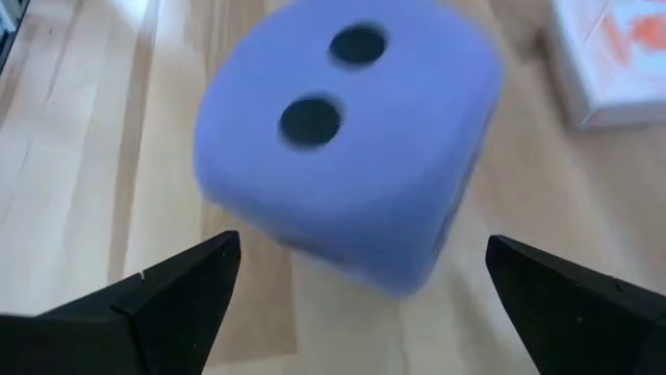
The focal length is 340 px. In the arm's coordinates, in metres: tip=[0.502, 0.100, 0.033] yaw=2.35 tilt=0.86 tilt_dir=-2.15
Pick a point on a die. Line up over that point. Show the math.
Die: pixel (343, 136)
Going straight down, the gripper lands at: (365, 246)
Error right in the picture ≈ 0.001 m
Error up in the picture ≈ 0.018 m
Picture right, in the arm's axes = (cos(yaw), sin(yaw)) = (cos(2.35), sin(2.35)) = (-0.703, 0.711)
Picture up, in the arm's axes = (-sin(yaw), cos(yaw)) = (-0.711, -0.703)
Move = error right · picture right + error up · picture up = 0.001 · (-0.703, 0.711) + 0.018 · (-0.711, -0.703) = (-0.014, -0.012) m
Target = tip + move = (0.502, 0.100) + (-0.014, -0.012) = (0.488, 0.088) m
Distance to move = √((-0.014)² + (-0.012)²) = 0.018 m
Lined up to begin with (within 0.02 m)? 0.018 < 0.02, so yes
